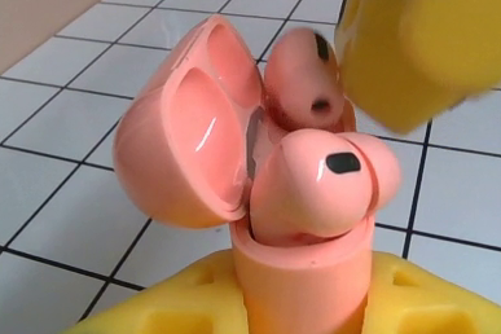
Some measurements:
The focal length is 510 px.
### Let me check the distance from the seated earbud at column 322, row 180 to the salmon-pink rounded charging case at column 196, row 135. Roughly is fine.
approximately 2 cm

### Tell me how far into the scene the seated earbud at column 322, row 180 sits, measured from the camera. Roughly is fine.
approximately 6 cm

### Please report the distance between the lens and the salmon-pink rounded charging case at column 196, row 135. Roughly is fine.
approximately 7 cm

